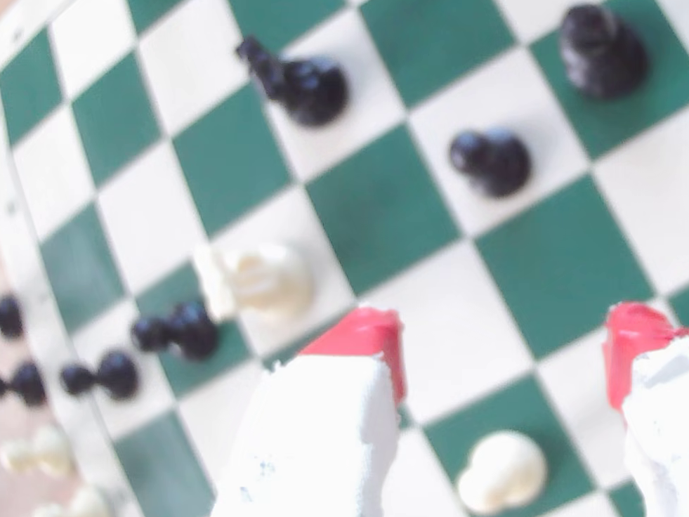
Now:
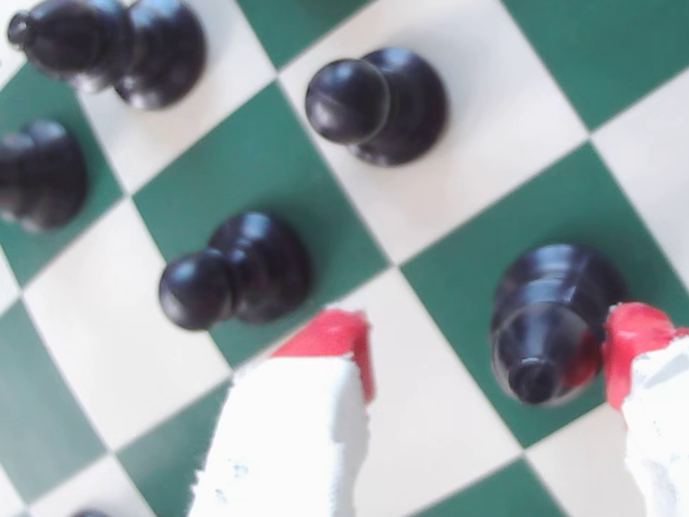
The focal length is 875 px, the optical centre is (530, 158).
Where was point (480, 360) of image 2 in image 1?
out of view
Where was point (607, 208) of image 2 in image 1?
out of view
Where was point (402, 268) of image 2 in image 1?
out of view
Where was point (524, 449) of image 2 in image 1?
out of view
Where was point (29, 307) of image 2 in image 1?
out of view
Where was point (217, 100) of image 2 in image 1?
out of view
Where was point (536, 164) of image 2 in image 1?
out of view
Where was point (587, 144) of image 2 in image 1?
out of view
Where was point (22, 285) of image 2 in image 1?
out of view
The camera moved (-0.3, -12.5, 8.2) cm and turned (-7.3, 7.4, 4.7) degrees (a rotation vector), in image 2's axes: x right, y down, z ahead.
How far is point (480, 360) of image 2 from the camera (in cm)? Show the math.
In image 1: out of view, so can't triangulate
Depth by eye ≈ 13.5 cm
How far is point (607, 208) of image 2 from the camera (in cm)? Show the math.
In image 1: out of view, so can't triangulate
Depth by eye ≈ 13.2 cm
